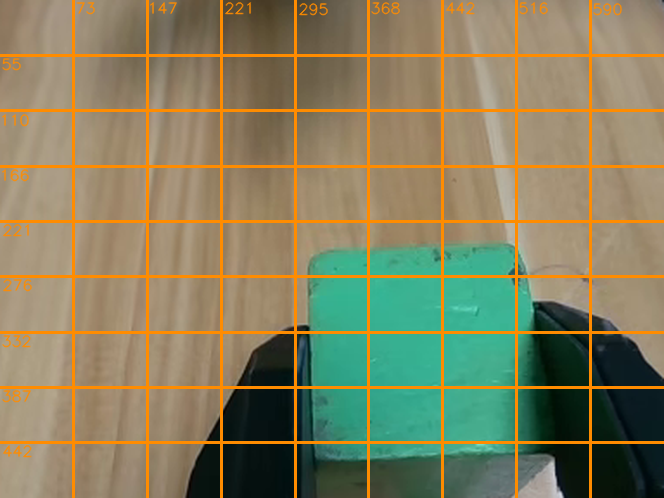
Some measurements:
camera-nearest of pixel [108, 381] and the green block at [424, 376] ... green block at [424, 376]
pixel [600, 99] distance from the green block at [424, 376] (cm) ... 21.7
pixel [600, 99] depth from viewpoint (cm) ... 29.6
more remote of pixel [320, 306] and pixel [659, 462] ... pixel [320, 306]
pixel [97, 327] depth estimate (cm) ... 23.9
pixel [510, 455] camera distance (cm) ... 11.6
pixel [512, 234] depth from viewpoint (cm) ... 25.7
